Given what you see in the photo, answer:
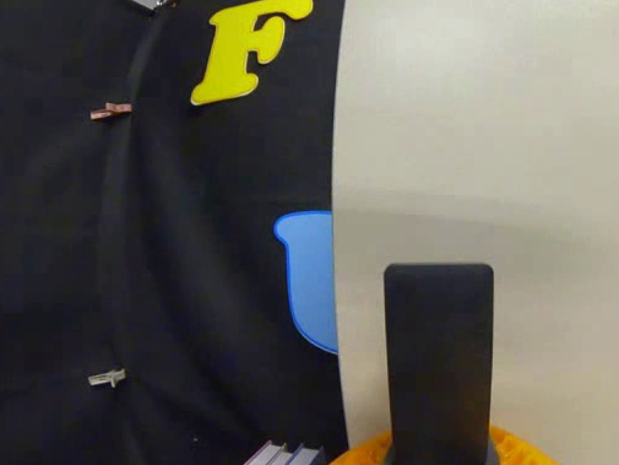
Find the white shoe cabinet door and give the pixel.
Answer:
[582,169]

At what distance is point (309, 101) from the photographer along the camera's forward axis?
0.780m

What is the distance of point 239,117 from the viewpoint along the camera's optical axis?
0.836 m

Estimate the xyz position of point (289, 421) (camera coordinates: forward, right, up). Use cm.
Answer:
(75.5, -6.8, -43.9)

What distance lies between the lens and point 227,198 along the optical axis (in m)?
0.831

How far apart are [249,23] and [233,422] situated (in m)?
1.037

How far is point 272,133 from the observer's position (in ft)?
2.637

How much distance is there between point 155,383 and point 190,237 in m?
0.408

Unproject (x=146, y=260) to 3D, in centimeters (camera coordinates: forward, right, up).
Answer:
(90.4, -39.5, -6.6)

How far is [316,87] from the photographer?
776mm

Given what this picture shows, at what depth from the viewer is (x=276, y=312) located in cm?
77.8

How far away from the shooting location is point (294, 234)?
765mm

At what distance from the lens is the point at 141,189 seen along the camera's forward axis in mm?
926

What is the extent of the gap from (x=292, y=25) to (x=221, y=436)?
1065 millimetres

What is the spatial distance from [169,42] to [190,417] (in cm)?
107.1
